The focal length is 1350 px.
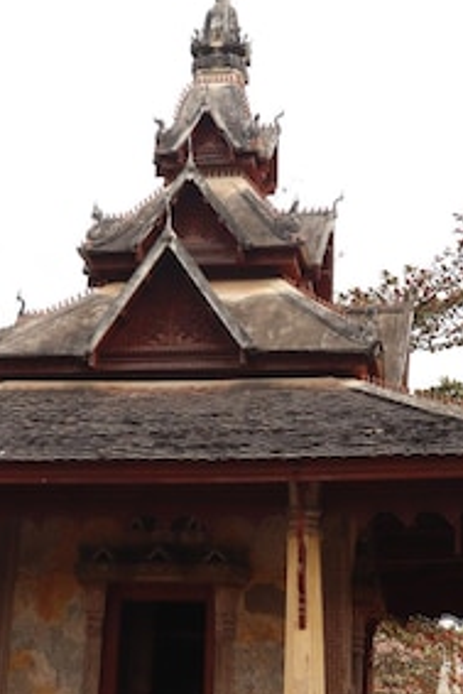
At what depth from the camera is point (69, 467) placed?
1449 centimetres

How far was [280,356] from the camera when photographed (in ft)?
58.4

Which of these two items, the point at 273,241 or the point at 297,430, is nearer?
the point at 297,430

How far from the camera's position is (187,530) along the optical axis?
16571 millimetres

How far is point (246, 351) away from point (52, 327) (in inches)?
131

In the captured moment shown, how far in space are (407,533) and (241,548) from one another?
2.98 m

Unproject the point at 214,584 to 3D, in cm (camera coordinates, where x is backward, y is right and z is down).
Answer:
(-1637, -21, 289)

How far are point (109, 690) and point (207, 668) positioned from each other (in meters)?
1.21

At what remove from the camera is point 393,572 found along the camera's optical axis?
20.3m

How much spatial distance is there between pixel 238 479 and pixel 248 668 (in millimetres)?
3009

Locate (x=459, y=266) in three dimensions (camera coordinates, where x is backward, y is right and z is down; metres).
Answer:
(-29.15, 4.95, -1.75)

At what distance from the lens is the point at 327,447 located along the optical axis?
1416 centimetres

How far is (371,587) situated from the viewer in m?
19.9

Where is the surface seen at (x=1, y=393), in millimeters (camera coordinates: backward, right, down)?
(-18161, -3096, 628)

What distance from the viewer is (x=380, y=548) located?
18989 millimetres

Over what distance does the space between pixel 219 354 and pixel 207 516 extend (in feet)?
8.85

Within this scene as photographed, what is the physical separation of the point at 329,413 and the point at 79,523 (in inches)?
140

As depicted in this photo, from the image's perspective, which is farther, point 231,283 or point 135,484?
point 231,283

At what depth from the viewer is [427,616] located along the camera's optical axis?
23748 millimetres

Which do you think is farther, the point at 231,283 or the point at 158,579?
the point at 231,283

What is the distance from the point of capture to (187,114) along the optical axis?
77.2 feet
